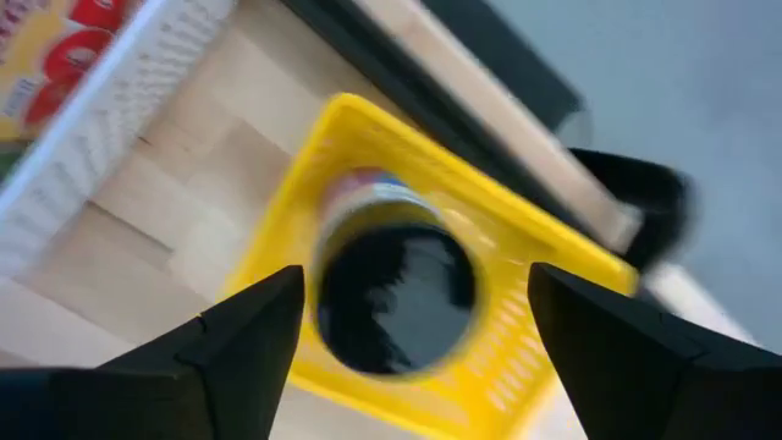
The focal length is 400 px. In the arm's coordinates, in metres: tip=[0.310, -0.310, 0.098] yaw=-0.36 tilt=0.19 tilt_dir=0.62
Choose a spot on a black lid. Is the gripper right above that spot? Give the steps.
Black lid: pixel (394, 293)
Going straight down, the gripper lands at: (426, 286)
Gap right in the picture ≈ -0.011 m
Gap up in the picture ≈ 0.003 m
Picture right, in the arm's axes = (cos(yaw), sin(yaw)) = (cos(-0.36), sin(-0.36)) = (0.936, -0.352)
Picture up, in the arm's axes = (-sin(yaw), cos(yaw)) = (0.352, 0.936)
Move = gap right × picture right + gap up × picture up = -0.011 × (0.936, -0.352) + 0.003 × (0.352, 0.936) = (-0.009, 0.007) m
Target = tip + move = (0.310, -0.310) + (-0.009, 0.007) = (0.301, -0.303) m
Length of the move = √((-0.009)² + 0.007²) = 0.011 m
Lined up (within 0.02 m)? 0.011 < 0.02, so yes
